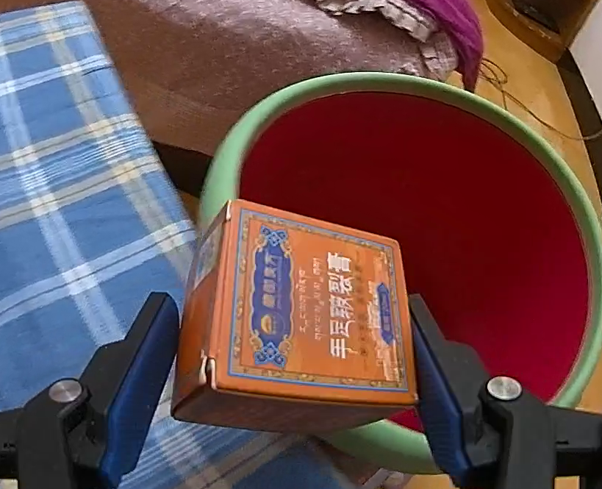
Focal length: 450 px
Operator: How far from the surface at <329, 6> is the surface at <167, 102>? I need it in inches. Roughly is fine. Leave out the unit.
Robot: 11
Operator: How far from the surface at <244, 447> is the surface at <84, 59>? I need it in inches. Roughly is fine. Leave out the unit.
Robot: 10
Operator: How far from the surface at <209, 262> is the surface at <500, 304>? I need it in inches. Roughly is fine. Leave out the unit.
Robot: 11
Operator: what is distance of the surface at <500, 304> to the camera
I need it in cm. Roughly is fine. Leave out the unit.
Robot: 33
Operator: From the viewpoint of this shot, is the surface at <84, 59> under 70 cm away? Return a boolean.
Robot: True
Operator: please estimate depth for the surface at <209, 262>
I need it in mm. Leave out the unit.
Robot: 103
